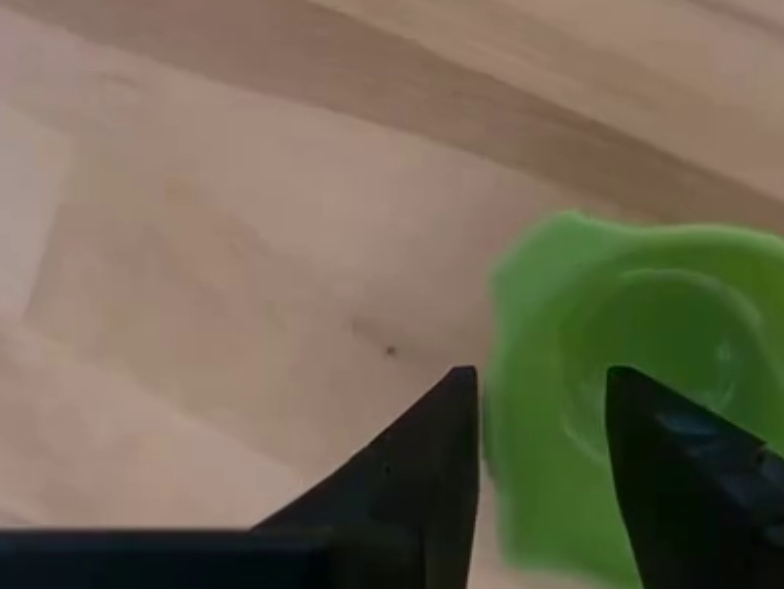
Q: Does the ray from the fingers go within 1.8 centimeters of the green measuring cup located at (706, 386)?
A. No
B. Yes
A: A. No
